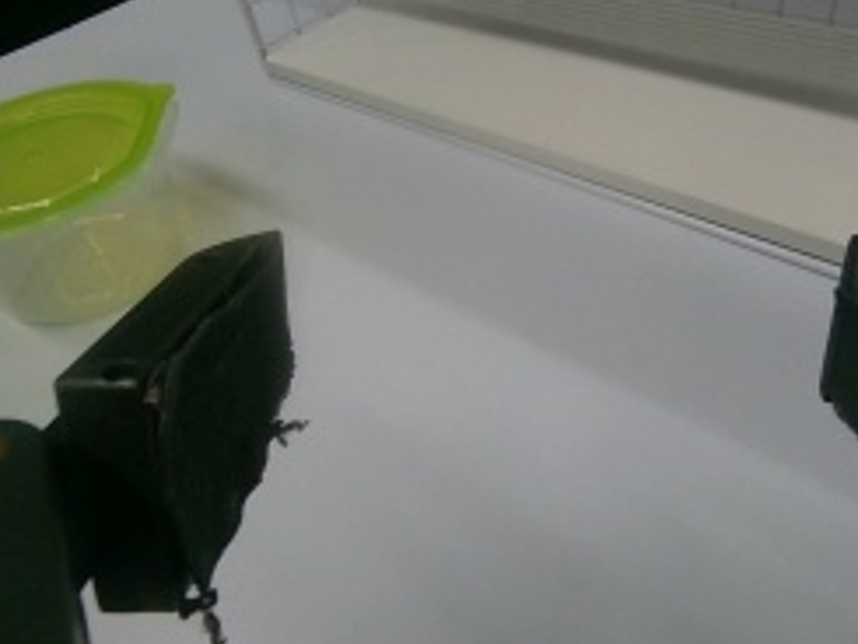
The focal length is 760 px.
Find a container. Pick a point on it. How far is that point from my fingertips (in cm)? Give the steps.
Where the fingertips would meet: pixel (542, 292), depth ≈ 11.2 cm
Container: pixel (26, 190), depth ≈ 27.7 cm
Ahead = object depth - fingertip depth = 27.7 - 11.2 = 16.5 cm
Right of the fingertips ≈ -17.6 cm
Down from the fingertips ≈ -2.7 cm
Straight-line distance = √(ahead² + right² + down²) = √(16.5² + (-17.6)² + (-2.7)²) = 24.3 cm
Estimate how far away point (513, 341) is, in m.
0.268
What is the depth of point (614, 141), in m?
0.327
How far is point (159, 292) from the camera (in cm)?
8.4
